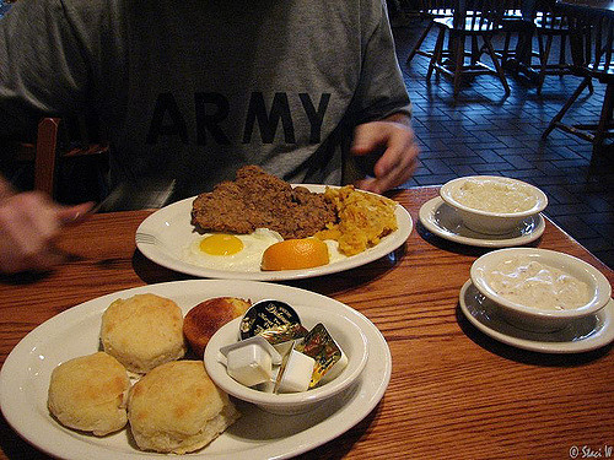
Along its longest axis, the brown crusted meat at pixel (262, 206) measures 15.3 cm.
The width across the biscuit at pixel (178, 409) works out to 7.7 cm.
The real-world distance between the biscuit at pixel (178, 409) and the second white bowl of grits at pixel (540, 287) is approximately 33.3 cm.
The bigger of the two, the round white plate at pixel (179, 236) or the second white bowl of grits at pixel (540, 287), is the round white plate.
The estimated distance from the brown crusted meat at pixel (262, 206) to the small white condiment bowl at pixel (294, 399) is 34.9 cm.
The length of the small white condiment bowl at pixel (294, 399) is about 12.0 cm.
